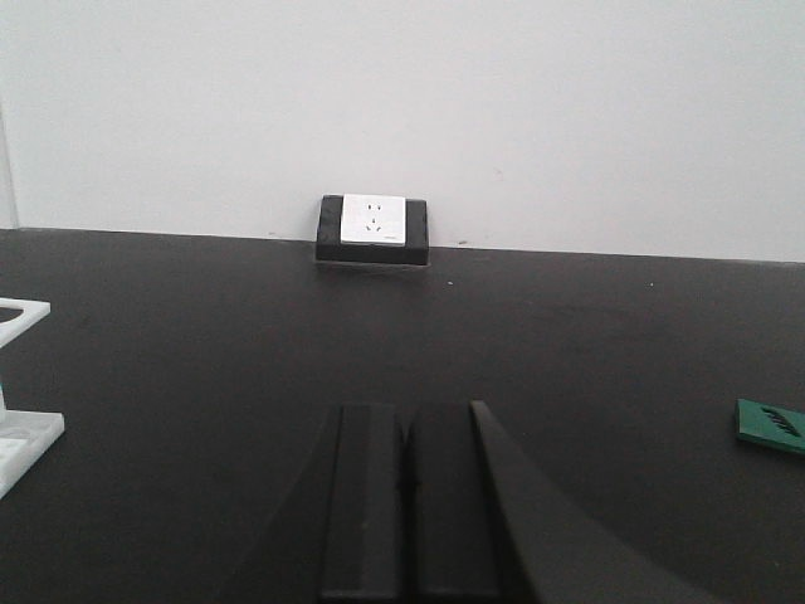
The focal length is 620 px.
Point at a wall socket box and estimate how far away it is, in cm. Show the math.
Position in the image: (381, 229)
Edge pixels: (318, 226), (426, 231)
Span in pixels = √((426 − 318)² + (231 − 226)²) = 108 px
Physical span ≈ 13.9 cm
Depth = focal length × physical span / span in pixels = 620 × 13.9 / 108 = 79.8 cm
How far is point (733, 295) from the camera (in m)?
0.73
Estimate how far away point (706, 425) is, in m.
0.47
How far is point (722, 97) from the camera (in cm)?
84.4
